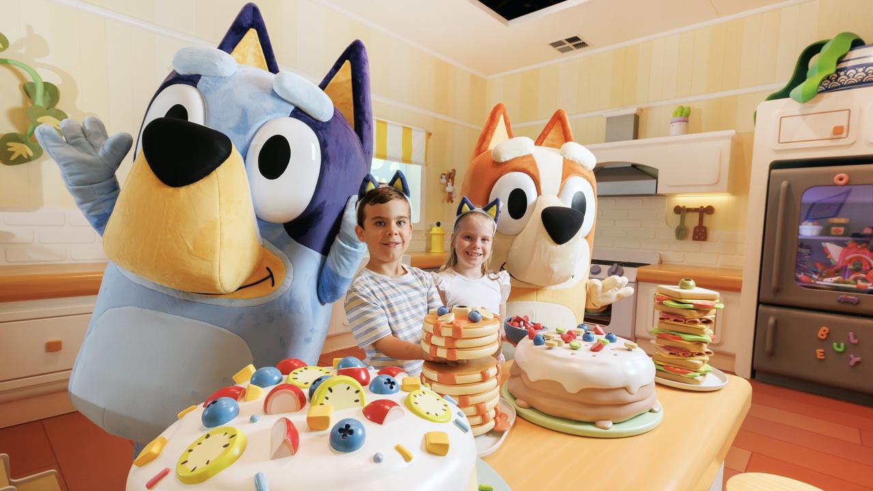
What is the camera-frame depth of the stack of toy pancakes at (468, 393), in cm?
61.4
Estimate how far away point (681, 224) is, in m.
3.273
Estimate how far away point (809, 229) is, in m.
2.424
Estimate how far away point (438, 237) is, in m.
3.609
